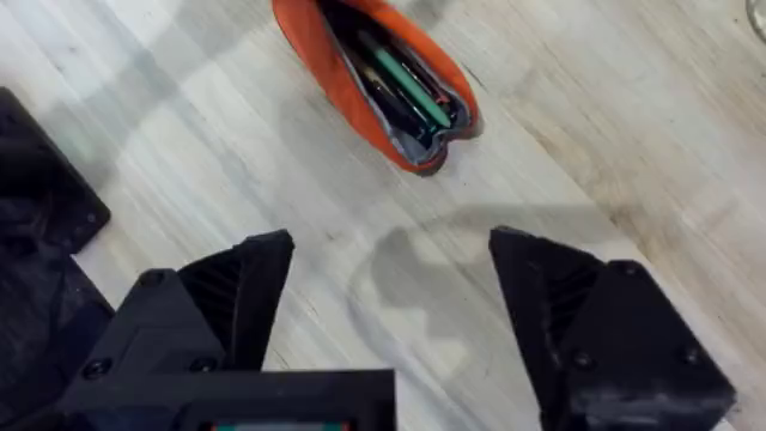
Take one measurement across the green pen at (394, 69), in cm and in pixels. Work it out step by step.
Actual span ≈ 11.7 cm
Edges: (359, 31), (449, 127)
Span in pixels = √((449 - 359)² + (127 - 31)²) = 132 px
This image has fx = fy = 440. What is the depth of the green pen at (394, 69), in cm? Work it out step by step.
Depth = focal length × actual span / span in pixels = 440 × 11.7 / 132 = 39.0 cm
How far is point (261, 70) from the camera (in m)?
0.448
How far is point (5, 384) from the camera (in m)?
0.504
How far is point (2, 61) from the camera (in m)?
0.494
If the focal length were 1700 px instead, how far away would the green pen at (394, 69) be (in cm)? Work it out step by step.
Depth = focal length × actual span / span in pixels = 1700 × 11.7 / 132 = 150.7 cm
